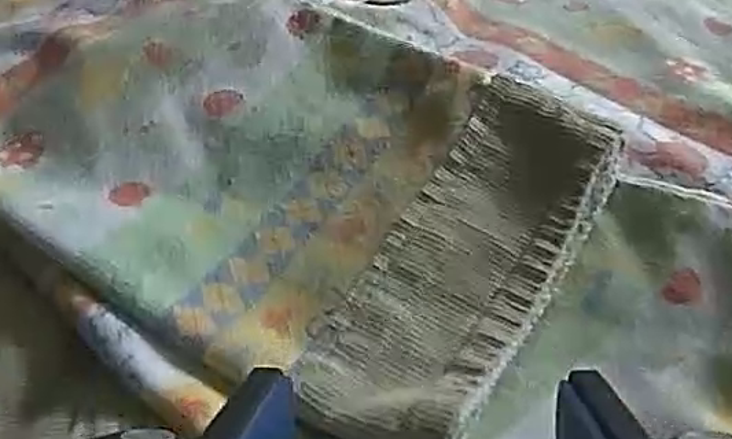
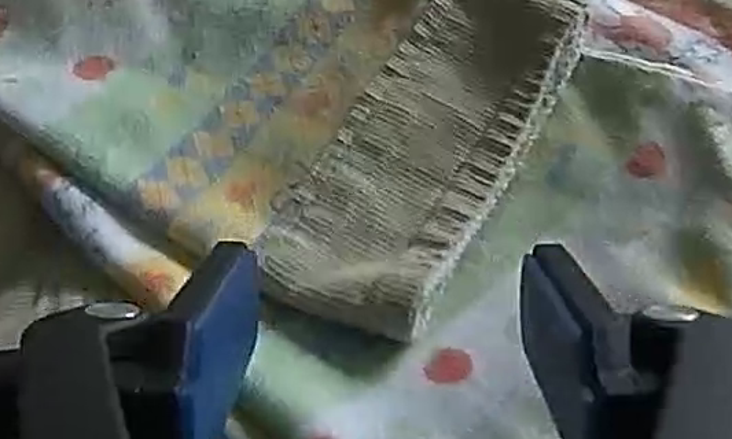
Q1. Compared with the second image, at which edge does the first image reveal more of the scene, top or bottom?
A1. top

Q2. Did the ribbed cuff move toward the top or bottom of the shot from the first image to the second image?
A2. top

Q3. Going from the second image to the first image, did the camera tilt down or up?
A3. up

